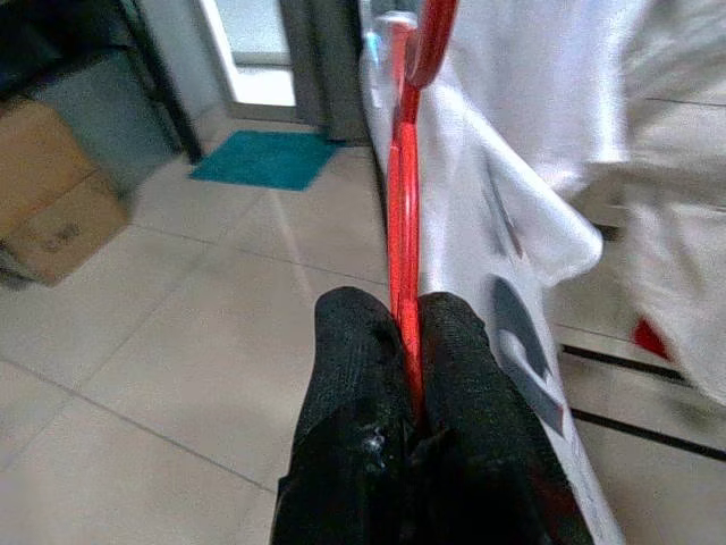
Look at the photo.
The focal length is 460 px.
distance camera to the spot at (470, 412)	2.5 inches
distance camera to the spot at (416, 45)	3.3 inches
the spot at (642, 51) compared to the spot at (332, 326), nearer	The spot at (332, 326)
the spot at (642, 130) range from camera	15.4 inches
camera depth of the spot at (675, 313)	20.2 inches
